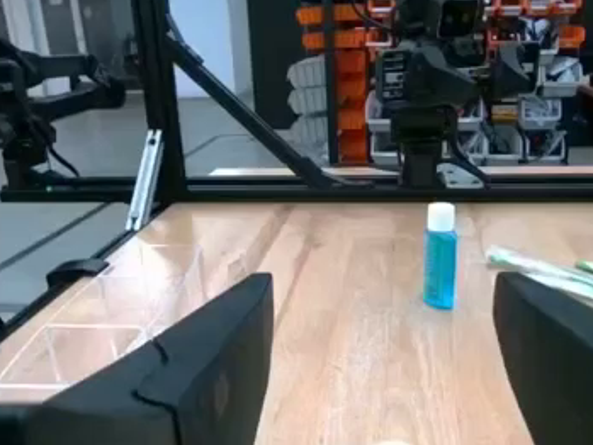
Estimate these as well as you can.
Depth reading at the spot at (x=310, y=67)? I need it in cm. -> 265.0 centimetres.
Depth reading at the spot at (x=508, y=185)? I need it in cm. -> 72.4 centimetres.
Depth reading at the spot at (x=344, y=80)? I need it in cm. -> 260.6 centimetres.
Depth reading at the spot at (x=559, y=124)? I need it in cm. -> 212.2 centimetres.
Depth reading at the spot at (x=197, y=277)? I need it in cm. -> 57.3 centimetres.
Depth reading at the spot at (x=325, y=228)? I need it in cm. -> 67.4 centimetres.
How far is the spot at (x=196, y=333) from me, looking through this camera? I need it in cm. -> 7.8 centimetres.
